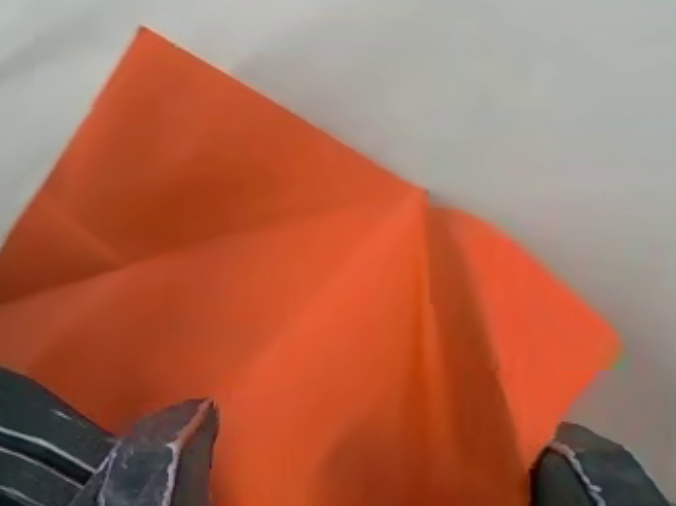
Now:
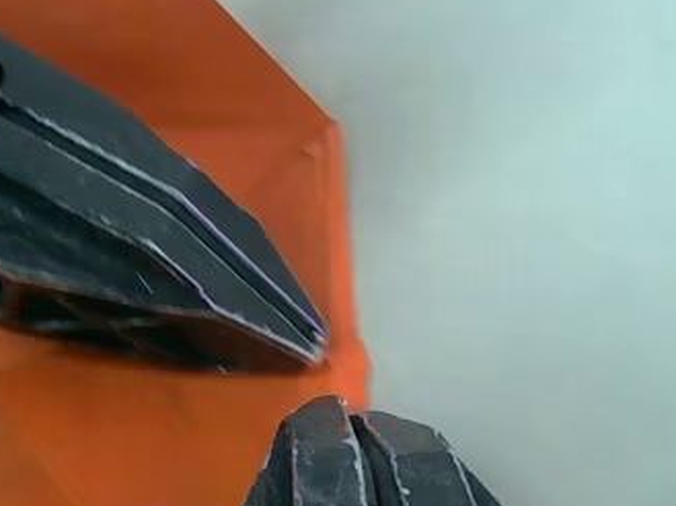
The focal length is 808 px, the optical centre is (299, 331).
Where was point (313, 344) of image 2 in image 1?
moved
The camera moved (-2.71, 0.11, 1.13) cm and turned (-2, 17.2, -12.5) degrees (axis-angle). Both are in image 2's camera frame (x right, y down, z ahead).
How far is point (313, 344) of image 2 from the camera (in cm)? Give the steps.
In image 1: it moved, so can't triangulate
Depth ≈ 10.7 cm
